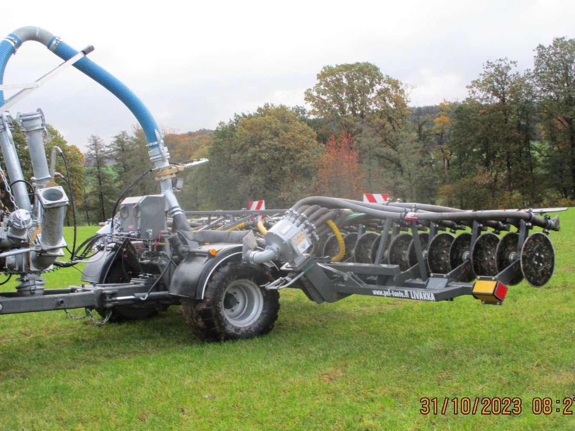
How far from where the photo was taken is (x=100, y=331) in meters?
7.57

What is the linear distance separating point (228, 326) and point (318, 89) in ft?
167

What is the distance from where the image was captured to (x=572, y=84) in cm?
5252

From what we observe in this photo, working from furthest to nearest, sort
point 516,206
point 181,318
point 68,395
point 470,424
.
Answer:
point 516,206, point 181,318, point 68,395, point 470,424

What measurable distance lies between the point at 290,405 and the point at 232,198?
40383 mm

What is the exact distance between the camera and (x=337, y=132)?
54.7m

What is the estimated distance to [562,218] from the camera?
78.7ft

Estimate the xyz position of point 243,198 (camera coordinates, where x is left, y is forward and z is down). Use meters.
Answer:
(3.27, 44.10, -1.27)

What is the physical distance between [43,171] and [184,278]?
1.82m

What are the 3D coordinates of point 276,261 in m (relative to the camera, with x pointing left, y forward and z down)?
(0.12, 6.84, 0.53)

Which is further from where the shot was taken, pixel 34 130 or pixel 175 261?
pixel 175 261

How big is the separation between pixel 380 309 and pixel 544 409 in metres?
4.14

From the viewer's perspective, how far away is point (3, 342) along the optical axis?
7.14 m

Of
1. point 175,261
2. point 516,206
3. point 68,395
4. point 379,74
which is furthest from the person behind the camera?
point 379,74

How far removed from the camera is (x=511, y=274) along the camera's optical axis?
5.61m

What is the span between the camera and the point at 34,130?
583 cm

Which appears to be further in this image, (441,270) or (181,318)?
(181,318)

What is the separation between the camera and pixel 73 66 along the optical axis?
6.69 metres

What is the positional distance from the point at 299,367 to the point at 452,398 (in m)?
1.52

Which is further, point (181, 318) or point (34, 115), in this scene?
point (181, 318)

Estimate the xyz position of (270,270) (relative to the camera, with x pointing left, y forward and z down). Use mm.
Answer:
(205, 6954, 651)

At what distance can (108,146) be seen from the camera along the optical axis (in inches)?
2356

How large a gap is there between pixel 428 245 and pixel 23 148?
4871 millimetres
